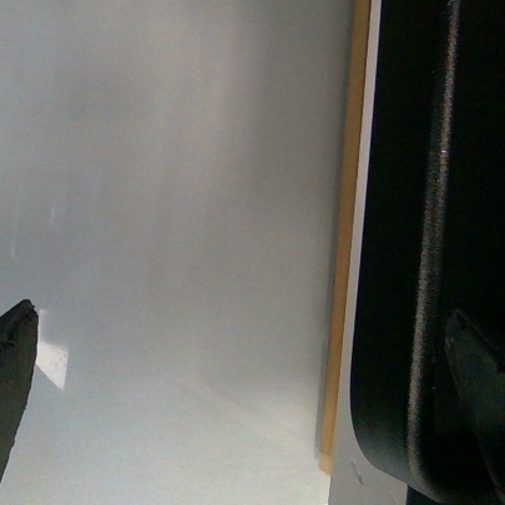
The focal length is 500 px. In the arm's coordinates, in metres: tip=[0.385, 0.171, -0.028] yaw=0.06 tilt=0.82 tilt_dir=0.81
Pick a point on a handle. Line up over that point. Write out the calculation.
Handle: at (438, 220)
Spot straight below the gripper: (27, 264)
Offset right in the picture ≈ 0.016 m
Offset up in the picture ≈ 0.021 m
Picture right, in the arm's axes = (cos(yaw), sin(yaw)) = (cos(0.06), sin(0.06)) = (0.998, 0.060)
Picture up, in the arm's axes = (-sin(yaw), cos(yaw)) = (-0.060, 0.998)
Move = offset right · picture right + offset up · picture up = 0.016 · (0.998, 0.060) + 0.021 · (-0.060, 0.998) = (0.015, 0.022) m
Goal = tip + move = (0.385, 0.171) + (0.015, 0.022) = (0.400, 0.193) m
Distance to move = √(0.015² + 0.022²) = 0.027 m
Lined up already (within 0.02 m)? 0.027 ≥ 0.02, so no
